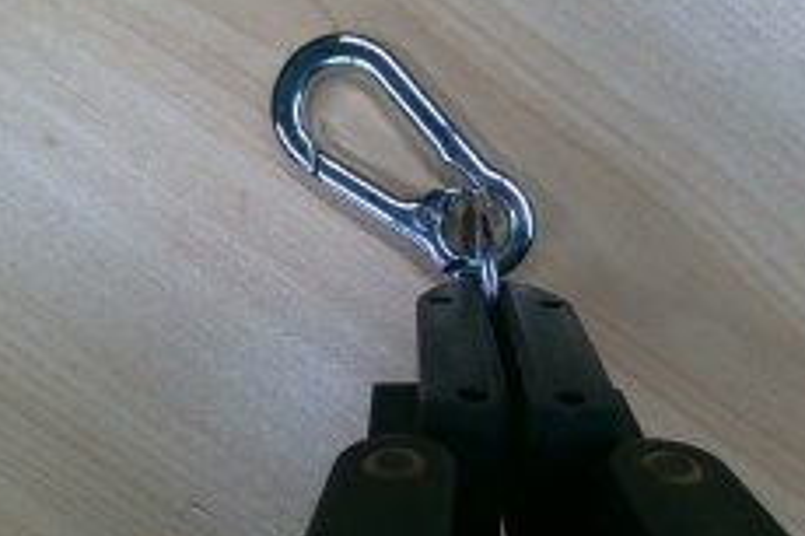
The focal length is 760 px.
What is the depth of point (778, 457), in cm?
13.0
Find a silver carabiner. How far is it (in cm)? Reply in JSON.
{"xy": [414, 218], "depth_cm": 12.3}
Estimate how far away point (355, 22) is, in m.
0.12
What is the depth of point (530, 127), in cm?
12.4
